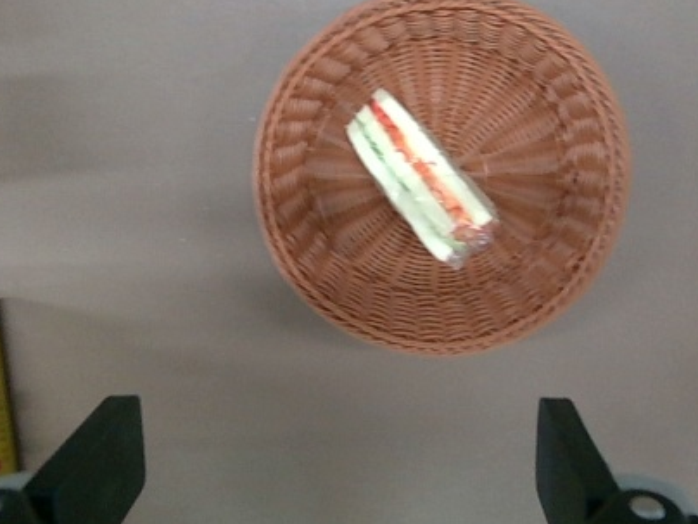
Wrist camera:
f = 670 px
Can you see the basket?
Yep.
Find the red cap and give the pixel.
I'd need a view that shows the red cap, and this one doesn't.
